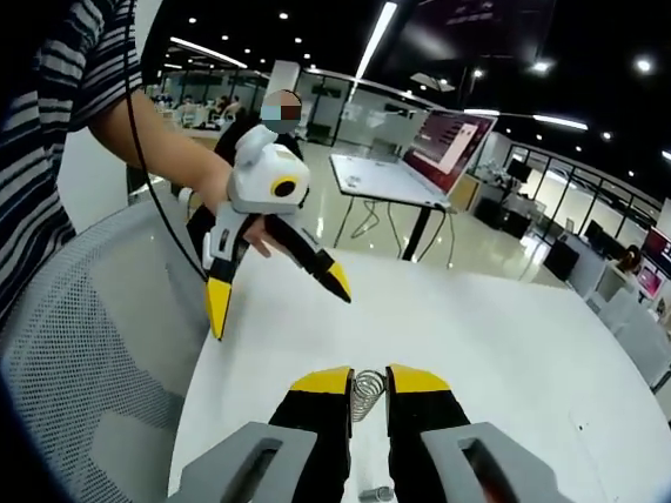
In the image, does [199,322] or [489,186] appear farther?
[489,186]

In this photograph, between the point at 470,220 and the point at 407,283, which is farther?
the point at 470,220

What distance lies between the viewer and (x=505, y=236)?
13.131 ft

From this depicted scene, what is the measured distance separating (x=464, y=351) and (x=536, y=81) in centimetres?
466.1

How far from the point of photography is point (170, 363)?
0.222 m

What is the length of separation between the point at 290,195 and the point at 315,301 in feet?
0.658

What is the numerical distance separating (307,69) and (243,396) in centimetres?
642.7

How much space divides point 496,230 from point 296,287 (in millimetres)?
4921

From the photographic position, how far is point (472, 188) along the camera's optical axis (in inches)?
168.72

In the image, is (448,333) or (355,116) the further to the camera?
(355,116)

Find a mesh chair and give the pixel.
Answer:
[82, 370]

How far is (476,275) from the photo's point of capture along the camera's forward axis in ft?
1.959

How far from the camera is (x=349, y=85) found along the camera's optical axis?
4.892 m

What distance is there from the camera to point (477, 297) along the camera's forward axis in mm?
501

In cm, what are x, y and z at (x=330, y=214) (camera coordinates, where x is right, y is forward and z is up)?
(-5.6, 279.8, 41.9)

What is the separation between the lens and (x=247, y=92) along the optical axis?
486.3 cm

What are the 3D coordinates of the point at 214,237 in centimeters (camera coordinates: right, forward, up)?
(-11.2, 21.1, 1.3)

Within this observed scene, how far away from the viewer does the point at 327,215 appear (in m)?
2.758
